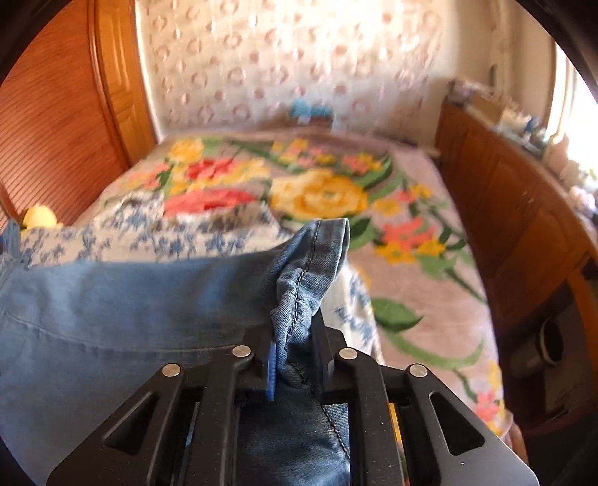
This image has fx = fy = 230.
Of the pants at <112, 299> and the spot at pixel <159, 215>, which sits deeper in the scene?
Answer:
the spot at pixel <159, 215>
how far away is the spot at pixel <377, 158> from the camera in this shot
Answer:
0.871 metres
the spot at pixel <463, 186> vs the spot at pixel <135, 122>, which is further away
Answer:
the spot at pixel <135, 122>
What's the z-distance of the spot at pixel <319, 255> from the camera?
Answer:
0.132 metres
